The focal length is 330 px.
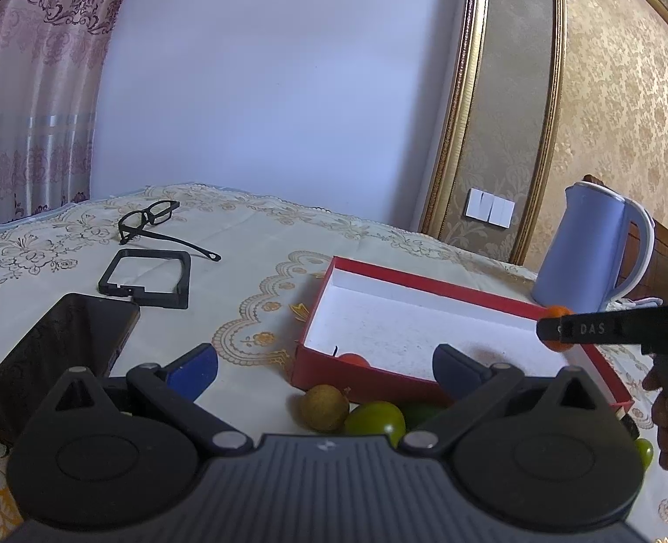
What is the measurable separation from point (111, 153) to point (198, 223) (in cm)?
82.3

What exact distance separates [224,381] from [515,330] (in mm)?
339

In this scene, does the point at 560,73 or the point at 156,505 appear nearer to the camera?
the point at 156,505

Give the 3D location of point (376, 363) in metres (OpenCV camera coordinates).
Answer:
(0.034, 0.074, 0.252)

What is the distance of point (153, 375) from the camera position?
0.085 meters

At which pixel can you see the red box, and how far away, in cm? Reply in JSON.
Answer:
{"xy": [422, 284], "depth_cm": 36.7}

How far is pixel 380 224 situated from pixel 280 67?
0.614m

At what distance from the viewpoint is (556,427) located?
0.055 m

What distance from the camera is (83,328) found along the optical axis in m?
0.186

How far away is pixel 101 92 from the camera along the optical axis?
2.779 feet

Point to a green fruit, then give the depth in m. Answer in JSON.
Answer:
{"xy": [376, 421], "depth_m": 0.162}

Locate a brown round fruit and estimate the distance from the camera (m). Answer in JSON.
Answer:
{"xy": [324, 406], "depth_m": 0.173}

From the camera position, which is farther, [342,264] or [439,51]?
[439,51]

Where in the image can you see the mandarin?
(558, 312)

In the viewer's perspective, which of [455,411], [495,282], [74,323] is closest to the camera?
[455,411]

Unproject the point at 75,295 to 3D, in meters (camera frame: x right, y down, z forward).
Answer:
(-0.222, 0.022, 0.216)

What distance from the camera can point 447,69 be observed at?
0.850 m

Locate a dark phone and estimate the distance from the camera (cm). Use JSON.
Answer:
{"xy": [59, 340], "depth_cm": 16.3}

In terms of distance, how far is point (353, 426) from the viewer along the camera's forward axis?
6.40 inches

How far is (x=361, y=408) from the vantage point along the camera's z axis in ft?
0.555

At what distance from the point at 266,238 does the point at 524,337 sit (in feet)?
1.275

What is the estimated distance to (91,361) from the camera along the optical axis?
0.528ft
